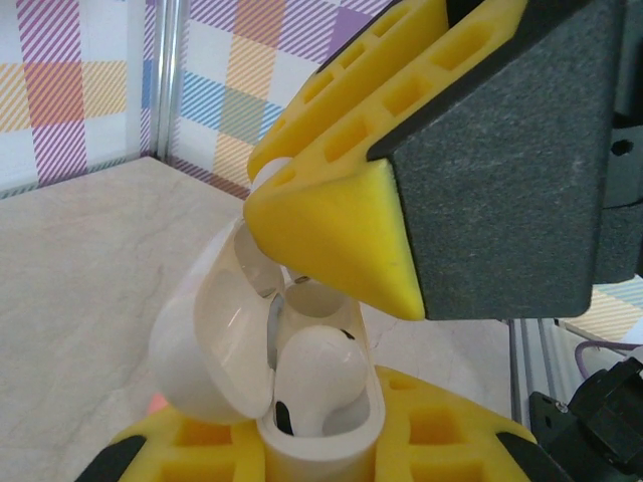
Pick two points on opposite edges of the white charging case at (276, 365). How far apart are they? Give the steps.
Physical size ≈ 3.7 cm
Opposite edges: (174, 293), (377, 436)
Apparent size = √((377 − 174)² + (436 − 293)²) = 248 px
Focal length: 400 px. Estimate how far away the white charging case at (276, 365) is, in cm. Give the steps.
Distance from the camera = focal length × physical size / apparent size = 400 × 3.7 / 248 = 6.0 cm
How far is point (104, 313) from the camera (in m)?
0.418
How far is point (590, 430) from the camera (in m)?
0.369
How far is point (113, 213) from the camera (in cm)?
57.3
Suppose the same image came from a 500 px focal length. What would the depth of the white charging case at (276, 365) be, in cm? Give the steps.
Distance from the camera = focal length × physical size / apparent size = 500 × 3.7 / 248 = 7.5 cm
